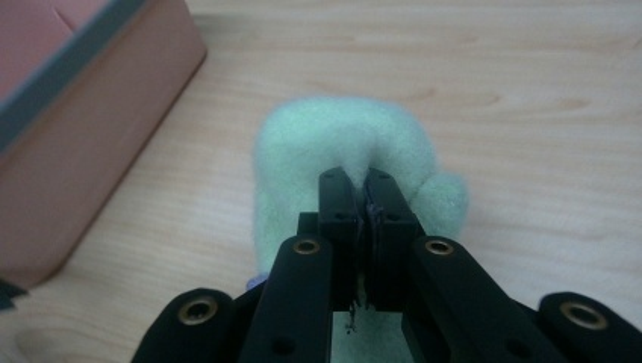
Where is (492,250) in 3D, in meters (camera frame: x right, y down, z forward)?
(0.089, 0.036, 0.169)

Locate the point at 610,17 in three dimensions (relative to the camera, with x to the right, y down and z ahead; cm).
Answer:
(21.6, -12.2, 24.4)

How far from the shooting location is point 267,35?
1.023 ft

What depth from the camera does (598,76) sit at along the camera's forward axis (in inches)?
8.53

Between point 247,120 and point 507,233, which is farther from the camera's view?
point 247,120

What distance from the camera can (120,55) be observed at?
0.220 m

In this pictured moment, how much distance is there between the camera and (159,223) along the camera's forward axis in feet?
0.710

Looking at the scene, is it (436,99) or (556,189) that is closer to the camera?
(556,189)

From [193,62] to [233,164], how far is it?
123mm

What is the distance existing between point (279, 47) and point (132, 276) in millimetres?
219

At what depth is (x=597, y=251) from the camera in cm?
16.0

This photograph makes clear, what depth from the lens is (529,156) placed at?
0.194 m

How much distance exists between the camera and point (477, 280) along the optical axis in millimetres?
60

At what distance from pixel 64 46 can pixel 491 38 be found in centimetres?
29.0

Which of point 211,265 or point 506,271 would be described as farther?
point 211,265

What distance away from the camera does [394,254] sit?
0.075 meters

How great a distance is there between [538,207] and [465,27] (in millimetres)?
166

